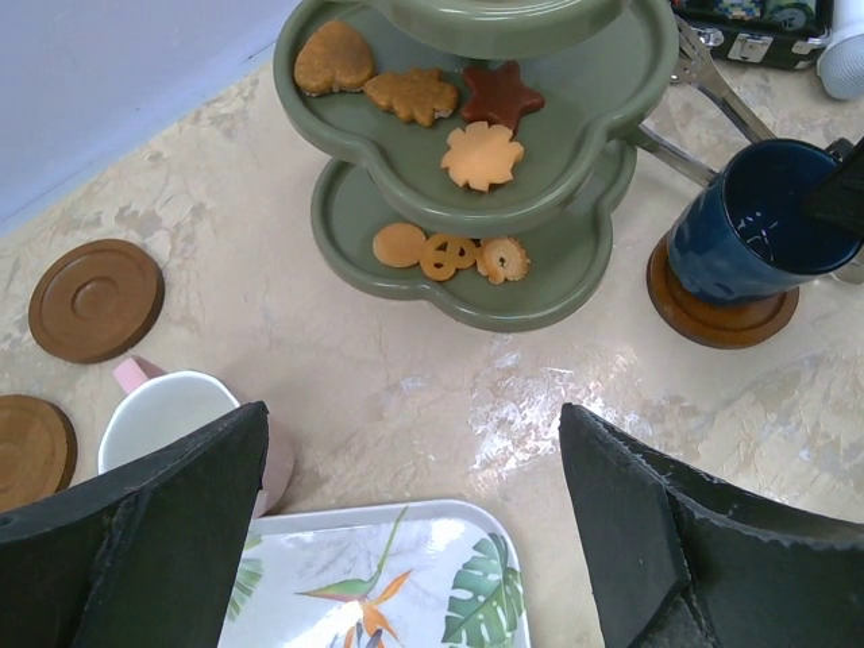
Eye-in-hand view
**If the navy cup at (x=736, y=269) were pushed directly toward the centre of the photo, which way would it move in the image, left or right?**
left

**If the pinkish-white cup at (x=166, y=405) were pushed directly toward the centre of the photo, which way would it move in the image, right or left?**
right

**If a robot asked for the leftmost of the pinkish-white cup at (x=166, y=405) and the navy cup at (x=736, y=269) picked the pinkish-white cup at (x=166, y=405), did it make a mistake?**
no

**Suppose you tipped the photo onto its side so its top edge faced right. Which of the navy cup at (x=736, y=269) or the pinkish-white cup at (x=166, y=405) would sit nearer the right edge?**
the navy cup

